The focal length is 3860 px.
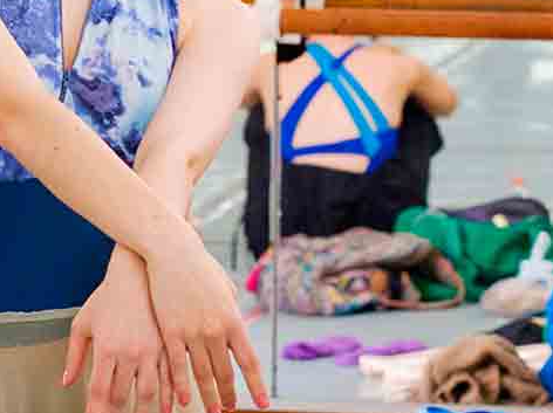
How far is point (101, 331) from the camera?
2.89 m

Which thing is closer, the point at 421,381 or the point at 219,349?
the point at 219,349

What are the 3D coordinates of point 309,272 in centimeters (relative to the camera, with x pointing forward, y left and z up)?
(875, -8, -15)

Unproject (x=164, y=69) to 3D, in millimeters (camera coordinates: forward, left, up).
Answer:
(3159, 91, 112)

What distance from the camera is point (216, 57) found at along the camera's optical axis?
3.19 meters

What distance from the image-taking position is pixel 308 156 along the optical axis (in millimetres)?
9267

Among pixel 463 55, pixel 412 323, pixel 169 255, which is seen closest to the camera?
pixel 169 255

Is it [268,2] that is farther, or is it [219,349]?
[268,2]

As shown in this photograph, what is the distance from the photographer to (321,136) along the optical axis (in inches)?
365

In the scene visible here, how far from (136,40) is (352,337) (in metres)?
5.15

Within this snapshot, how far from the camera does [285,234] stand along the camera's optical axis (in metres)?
9.24

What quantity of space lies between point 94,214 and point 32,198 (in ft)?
0.44

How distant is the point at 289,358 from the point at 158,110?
16.2 ft

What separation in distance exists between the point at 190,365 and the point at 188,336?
0.29 ft

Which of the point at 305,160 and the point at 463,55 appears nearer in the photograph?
the point at 305,160

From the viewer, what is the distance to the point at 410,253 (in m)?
8.84

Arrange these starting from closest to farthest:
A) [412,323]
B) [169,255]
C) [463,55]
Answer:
[169,255] → [412,323] → [463,55]

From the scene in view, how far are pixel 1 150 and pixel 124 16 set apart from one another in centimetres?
17

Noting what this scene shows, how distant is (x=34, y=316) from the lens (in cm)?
306

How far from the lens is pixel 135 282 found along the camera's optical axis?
9.50ft

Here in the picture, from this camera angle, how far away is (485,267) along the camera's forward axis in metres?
9.09

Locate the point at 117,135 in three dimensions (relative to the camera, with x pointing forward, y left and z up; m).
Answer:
(3.08, 0.13, 0.06)

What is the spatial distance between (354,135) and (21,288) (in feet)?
20.5
